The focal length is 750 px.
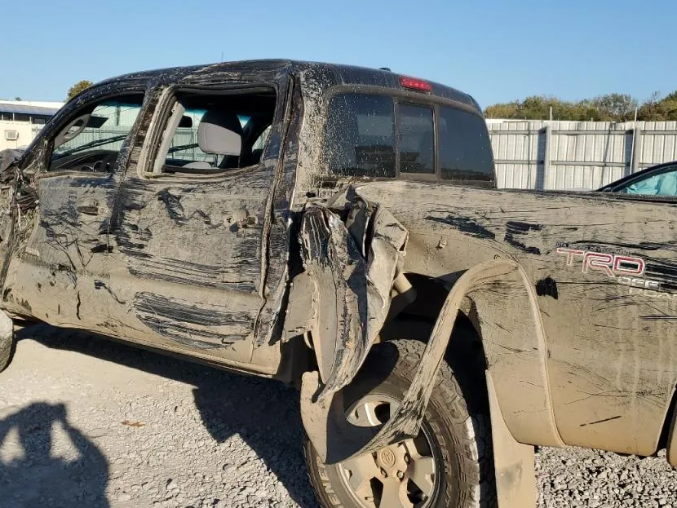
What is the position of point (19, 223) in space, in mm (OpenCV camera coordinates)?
(-2021, -195, 4883)

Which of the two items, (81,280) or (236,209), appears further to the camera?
(81,280)

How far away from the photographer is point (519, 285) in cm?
256

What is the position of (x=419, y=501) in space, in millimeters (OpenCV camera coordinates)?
(330, 1008, 2996)

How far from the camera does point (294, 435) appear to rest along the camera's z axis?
431 centimetres

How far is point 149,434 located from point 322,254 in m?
2.04

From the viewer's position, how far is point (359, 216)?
2.96 metres

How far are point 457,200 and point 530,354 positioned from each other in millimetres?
648

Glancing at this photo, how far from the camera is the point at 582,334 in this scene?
8.19 ft

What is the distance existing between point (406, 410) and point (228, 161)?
83.0 inches

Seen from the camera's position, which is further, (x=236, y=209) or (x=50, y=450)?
(x=50, y=450)

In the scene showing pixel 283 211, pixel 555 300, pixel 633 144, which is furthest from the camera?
pixel 633 144

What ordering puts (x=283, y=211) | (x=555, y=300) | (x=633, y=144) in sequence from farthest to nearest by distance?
(x=633, y=144) > (x=283, y=211) > (x=555, y=300)

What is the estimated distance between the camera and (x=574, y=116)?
37153 mm

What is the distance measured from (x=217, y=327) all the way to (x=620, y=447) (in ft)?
6.11

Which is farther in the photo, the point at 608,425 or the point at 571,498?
the point at 571,498

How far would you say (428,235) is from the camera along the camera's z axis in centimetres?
286

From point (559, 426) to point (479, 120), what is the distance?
8.49 ft

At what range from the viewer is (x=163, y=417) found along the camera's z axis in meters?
4.62

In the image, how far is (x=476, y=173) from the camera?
458 cm

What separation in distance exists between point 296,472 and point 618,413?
1.90 m

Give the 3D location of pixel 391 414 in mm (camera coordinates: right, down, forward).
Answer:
(194, 580, 2672)

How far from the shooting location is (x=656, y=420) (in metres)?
2.42
